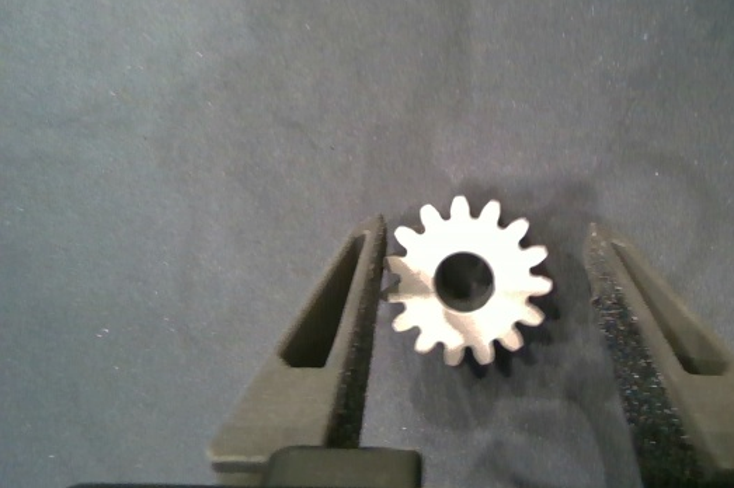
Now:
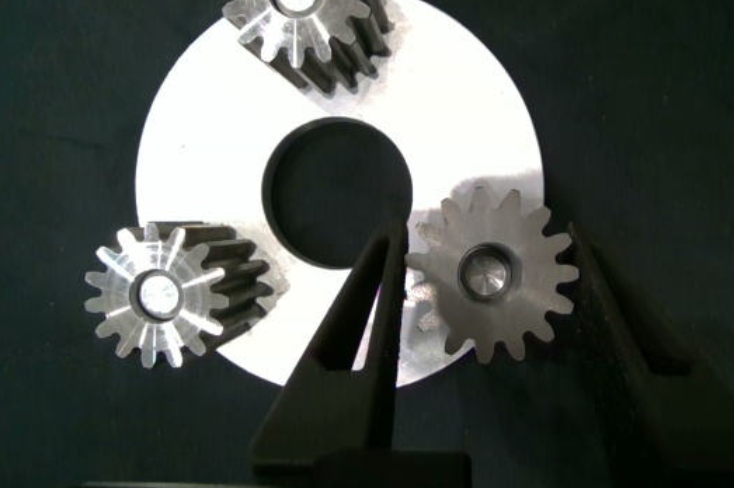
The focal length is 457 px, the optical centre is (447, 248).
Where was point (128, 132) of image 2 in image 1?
out of view
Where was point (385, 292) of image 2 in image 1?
on the gripper
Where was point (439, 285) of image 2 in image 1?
moved
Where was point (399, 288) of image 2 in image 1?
on the gripper
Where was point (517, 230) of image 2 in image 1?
moved
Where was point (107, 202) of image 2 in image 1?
out of view
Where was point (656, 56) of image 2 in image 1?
out of view
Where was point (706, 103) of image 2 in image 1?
out of view
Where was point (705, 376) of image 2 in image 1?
on the gripper
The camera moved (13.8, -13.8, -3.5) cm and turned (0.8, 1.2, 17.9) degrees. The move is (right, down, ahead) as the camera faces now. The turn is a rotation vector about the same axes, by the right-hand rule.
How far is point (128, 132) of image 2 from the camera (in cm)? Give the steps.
In image 1: out of view, so can't triangulate
Depth by eye: about 15.7 cm
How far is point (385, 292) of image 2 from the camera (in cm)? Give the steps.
In image 1: it moves with the camera, so can't triangulate
Depth by eye: about 9.6 cm
